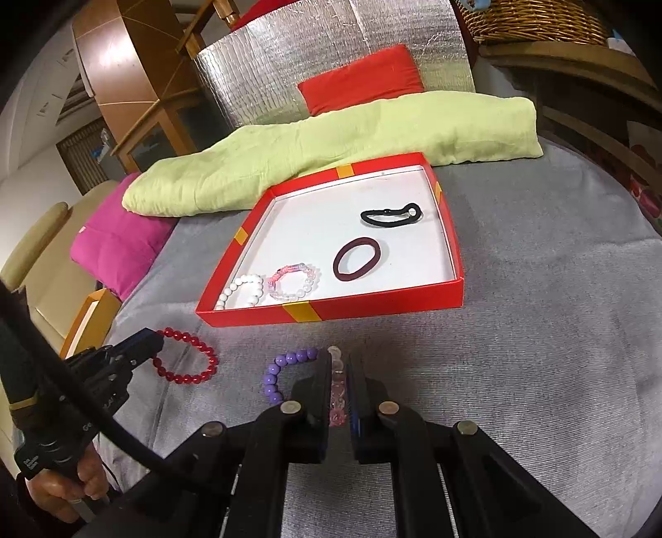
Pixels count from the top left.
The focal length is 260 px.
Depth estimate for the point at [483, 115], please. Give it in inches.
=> 10.6 inches.
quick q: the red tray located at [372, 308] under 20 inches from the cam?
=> Yes.
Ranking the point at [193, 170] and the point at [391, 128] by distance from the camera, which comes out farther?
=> The point at [193, 170].
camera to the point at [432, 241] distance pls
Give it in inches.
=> 9.1 inches.
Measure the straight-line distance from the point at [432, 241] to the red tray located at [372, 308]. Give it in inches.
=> 3.8 inches.
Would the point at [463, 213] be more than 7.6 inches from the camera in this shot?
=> Yes.
